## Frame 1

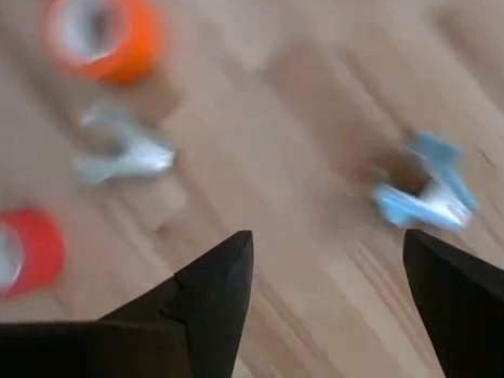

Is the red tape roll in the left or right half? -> Left.
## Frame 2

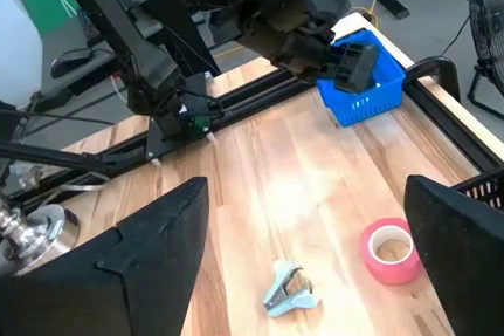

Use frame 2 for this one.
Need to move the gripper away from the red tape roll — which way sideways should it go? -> Left.
